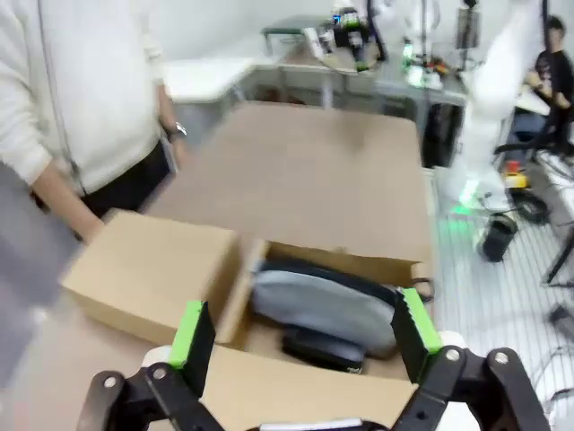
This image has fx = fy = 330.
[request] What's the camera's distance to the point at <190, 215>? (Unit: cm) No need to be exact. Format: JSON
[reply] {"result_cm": 65}
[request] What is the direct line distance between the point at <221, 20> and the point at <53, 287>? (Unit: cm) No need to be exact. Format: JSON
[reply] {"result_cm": 253}
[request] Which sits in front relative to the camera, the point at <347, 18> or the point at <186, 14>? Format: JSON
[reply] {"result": "point at <347, 18>"}
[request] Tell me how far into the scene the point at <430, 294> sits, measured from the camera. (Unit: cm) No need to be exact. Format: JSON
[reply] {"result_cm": 40}
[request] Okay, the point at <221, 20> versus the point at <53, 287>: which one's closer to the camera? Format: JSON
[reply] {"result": "point at <53, 287>"}
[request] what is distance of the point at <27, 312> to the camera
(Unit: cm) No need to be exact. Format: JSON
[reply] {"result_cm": 111}
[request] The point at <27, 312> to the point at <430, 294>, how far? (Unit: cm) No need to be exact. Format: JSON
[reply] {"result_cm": 159}
